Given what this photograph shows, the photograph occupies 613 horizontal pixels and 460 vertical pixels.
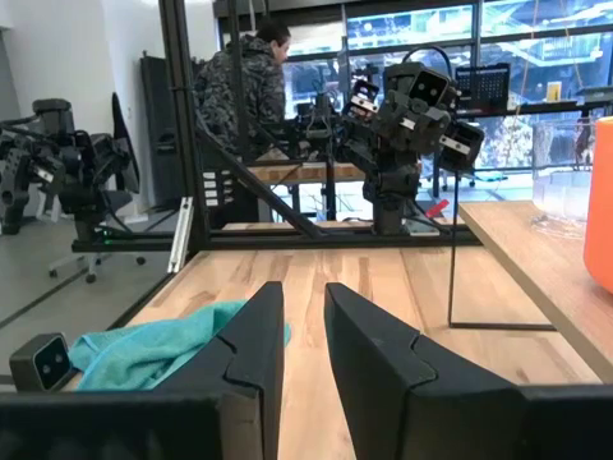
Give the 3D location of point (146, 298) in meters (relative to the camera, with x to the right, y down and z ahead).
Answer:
(-0.242, 0.103, 0.609)

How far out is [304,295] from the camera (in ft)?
1.951

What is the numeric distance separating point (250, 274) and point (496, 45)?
198.67 inches

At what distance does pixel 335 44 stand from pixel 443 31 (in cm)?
127.2

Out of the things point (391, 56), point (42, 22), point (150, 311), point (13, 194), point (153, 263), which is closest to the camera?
point (150, 311)

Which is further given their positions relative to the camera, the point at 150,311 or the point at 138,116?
the point at 138,116

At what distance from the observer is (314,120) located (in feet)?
5.712

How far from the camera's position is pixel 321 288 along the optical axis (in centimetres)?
61.6

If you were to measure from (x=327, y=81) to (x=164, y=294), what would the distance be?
5017mm

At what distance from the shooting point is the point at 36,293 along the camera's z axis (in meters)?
2.829

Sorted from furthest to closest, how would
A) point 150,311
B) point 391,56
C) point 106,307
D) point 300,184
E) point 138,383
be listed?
1. point 391,56
2. point 106,307
3. point 300,184
4. point 150,311
5. point 138,383

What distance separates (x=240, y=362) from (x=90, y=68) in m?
5.032

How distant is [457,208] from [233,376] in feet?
1.459

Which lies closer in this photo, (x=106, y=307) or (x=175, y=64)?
(x=175, y=64)

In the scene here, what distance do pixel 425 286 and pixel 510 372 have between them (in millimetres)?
201

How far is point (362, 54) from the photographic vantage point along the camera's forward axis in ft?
16.930

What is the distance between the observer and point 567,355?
17.13 inches

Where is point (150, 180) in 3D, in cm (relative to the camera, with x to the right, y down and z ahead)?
(-193.2, -60.7, 499.3)

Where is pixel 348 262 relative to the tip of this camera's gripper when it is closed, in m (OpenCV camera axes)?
(0.067, 0.037, 0.604)

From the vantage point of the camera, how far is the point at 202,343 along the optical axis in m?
0.449

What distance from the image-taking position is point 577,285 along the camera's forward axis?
25.2 cm

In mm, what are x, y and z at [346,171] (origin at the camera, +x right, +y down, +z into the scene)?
(167, -247, 1789)

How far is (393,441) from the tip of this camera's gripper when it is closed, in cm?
4.6

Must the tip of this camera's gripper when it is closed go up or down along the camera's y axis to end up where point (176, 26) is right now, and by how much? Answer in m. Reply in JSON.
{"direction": "up", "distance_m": 0.378}

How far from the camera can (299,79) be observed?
524.8cm

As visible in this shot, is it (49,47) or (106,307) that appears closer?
(106,307)

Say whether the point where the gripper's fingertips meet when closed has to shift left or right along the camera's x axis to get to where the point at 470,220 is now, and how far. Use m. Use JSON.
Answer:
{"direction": "right", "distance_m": 0.150}
